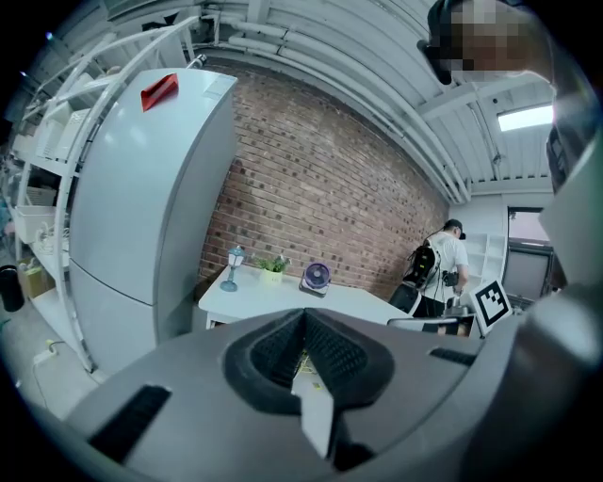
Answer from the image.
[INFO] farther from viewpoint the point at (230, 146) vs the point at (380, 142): The point at (380, 142)
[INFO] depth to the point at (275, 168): 3.1 ft
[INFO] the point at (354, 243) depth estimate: 4.1 ft
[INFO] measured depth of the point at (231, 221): 3.0 ft
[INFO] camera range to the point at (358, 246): 4.1 ft
